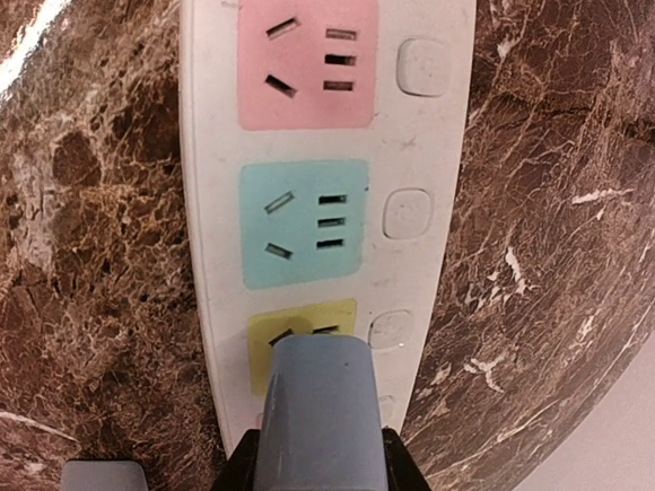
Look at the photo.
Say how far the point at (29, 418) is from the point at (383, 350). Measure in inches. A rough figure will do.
Approx. 6 in
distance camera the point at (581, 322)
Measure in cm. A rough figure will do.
Approx. 26 cm
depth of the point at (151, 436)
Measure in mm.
Approx. 148 mm
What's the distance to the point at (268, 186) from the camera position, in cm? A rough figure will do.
Approx. 9 cm
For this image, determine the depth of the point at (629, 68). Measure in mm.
Approx. 166 mm
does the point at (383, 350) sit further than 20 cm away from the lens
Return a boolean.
False
